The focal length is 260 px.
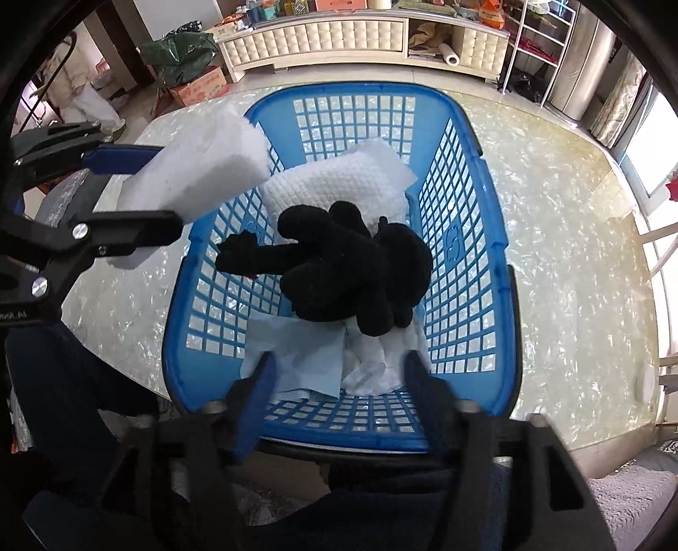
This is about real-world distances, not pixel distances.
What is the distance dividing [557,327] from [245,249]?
0.321 meters

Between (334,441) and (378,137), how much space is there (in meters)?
0.237

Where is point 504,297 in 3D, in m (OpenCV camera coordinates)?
(0.079, 0.005, 0.108)

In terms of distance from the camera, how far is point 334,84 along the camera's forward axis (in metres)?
0.176

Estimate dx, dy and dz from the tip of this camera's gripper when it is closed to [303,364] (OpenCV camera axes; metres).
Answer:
(-0.028, 0.018, 0.047)

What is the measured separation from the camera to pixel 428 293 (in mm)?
223

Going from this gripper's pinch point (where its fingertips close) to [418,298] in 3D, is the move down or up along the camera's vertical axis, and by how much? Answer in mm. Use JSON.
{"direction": "up", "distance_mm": 28}

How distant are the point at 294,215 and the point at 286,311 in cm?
11.5

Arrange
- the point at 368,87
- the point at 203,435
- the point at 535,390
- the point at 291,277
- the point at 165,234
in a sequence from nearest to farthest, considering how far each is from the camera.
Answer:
1. the point at 203,435
2. the point at 165,234
3. the point at 291,277
4. the point at 368,87
5. the point at 535,390

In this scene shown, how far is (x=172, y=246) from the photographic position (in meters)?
0.297

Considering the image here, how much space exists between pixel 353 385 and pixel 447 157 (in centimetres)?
19.8

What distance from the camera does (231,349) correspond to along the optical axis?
161mm

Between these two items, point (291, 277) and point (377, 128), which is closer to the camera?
point (291, 277)

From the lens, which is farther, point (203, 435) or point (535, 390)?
point (535, 390)

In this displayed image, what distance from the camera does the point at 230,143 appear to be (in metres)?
0.081

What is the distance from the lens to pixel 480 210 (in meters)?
0.131

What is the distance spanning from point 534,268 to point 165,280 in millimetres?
456

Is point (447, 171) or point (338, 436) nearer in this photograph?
point (338, 436)

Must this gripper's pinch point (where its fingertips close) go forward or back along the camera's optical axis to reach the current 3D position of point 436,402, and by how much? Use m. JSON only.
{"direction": "back", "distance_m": 0.050}

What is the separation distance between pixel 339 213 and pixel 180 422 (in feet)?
0.534

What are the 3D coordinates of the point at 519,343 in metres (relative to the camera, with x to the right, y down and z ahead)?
(0.084, 0.026, 0.099)

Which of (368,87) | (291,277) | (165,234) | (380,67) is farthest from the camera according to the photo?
(380,67)

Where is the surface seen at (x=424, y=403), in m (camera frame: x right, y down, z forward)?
(0.031, 0.043, 0.085)

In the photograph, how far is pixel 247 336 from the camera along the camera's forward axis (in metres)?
0.180

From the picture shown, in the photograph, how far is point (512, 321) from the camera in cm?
10.3

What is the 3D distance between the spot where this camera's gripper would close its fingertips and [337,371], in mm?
55

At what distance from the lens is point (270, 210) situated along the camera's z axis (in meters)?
0.197
